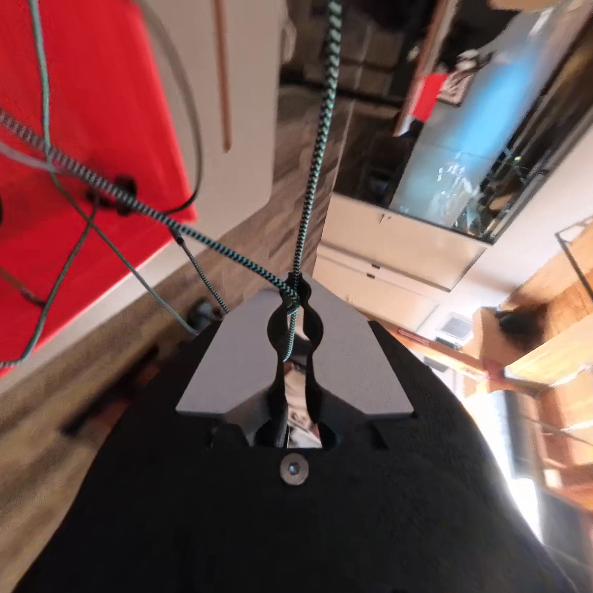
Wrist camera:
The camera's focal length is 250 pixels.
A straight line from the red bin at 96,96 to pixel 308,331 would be 0.258 m long.
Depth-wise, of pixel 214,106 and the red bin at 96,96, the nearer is the red bin at 96,96.
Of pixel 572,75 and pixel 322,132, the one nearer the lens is pixel 322,132.
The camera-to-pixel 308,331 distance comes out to 0.108 m.
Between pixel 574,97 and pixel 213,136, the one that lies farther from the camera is pixel 574,97.
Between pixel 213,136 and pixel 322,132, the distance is 0.361 m.
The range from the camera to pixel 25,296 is 0.183 m.
